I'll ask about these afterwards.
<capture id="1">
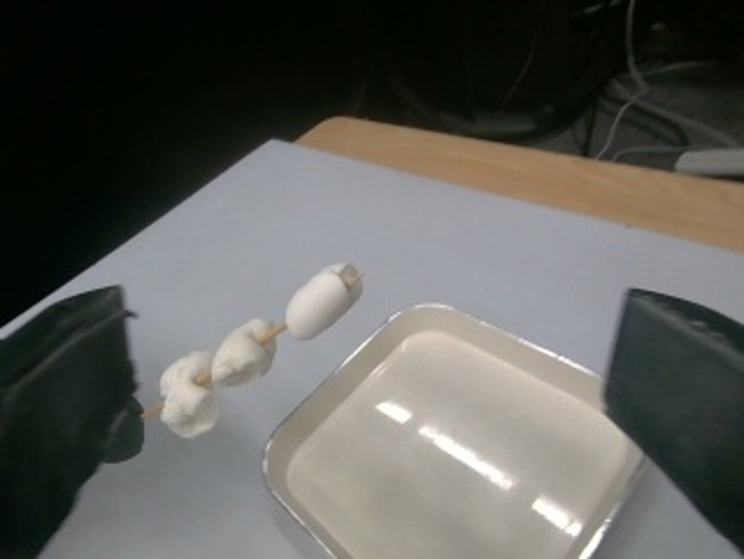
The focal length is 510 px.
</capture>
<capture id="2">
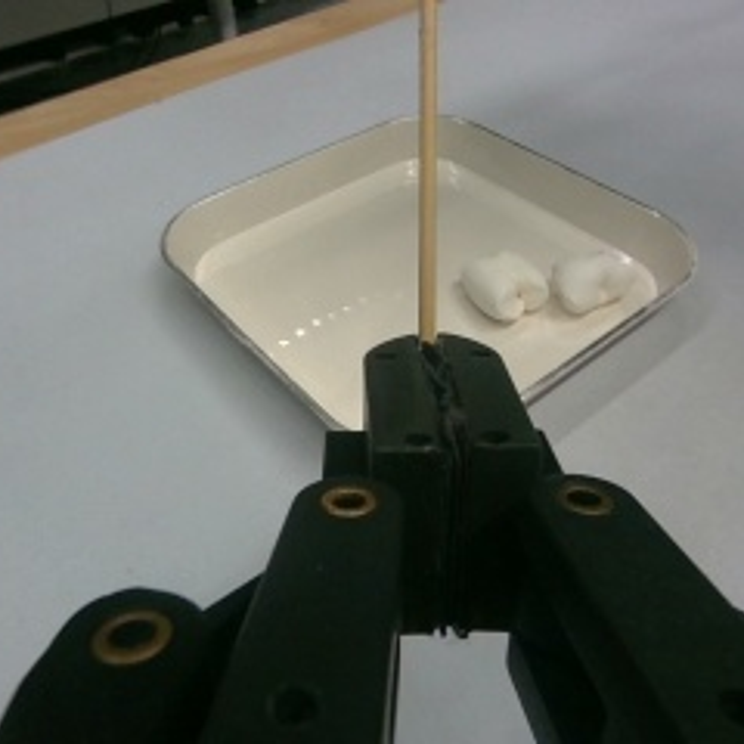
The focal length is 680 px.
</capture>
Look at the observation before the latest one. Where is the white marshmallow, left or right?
Left
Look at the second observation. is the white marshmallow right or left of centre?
Right
